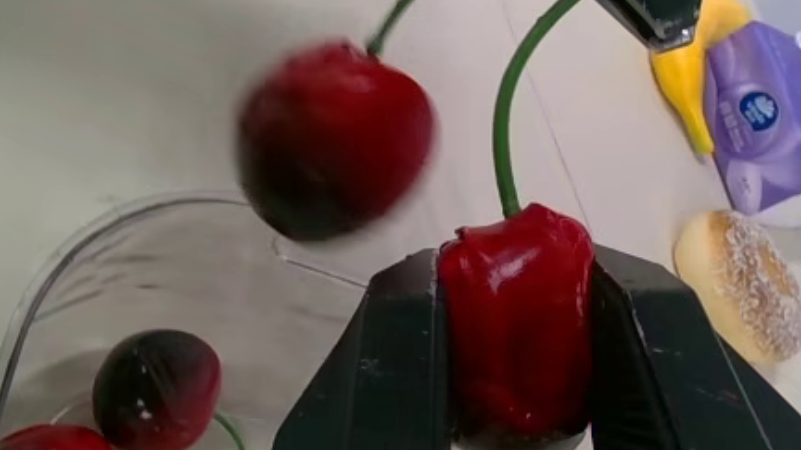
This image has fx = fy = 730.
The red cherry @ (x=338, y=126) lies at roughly 91 mm from the camera.
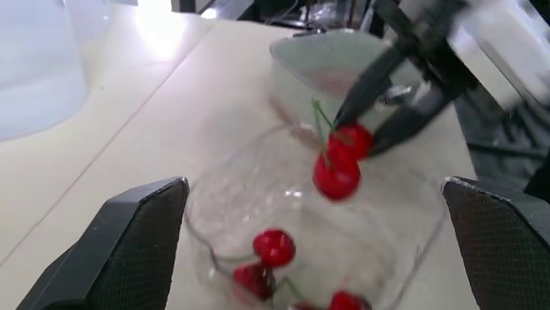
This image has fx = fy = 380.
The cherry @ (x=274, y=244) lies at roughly 281 mm from the camera.
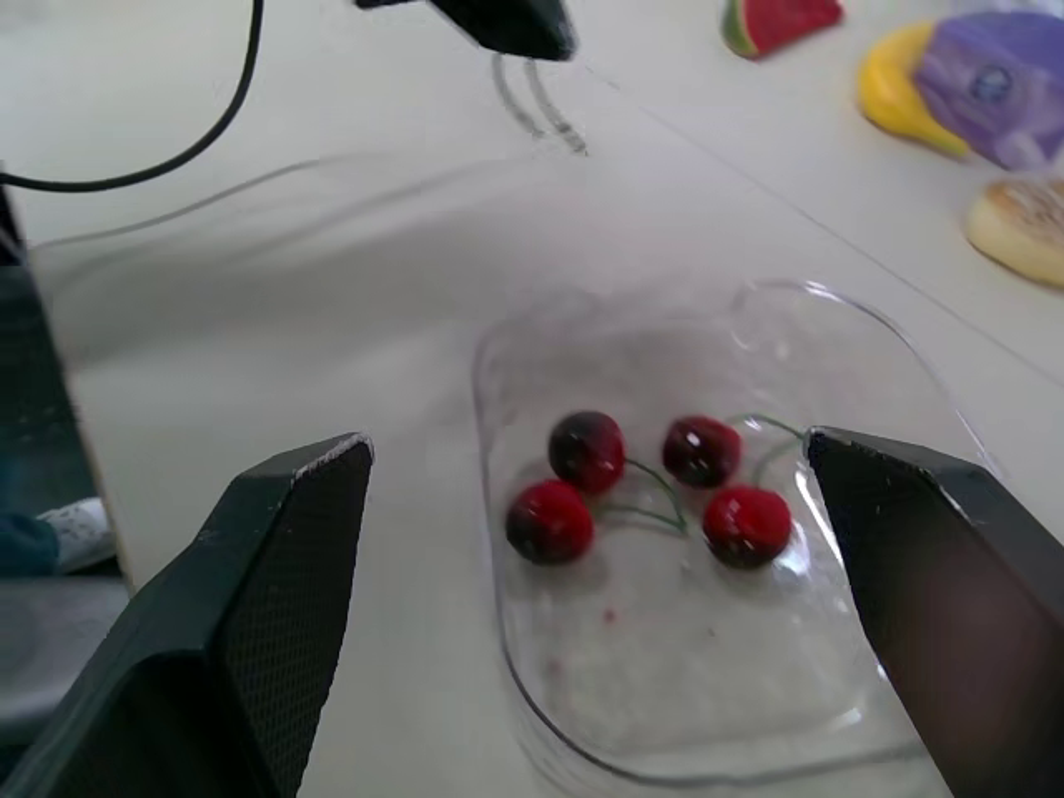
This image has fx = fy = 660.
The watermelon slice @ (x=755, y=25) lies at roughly 518 mm from the camera.
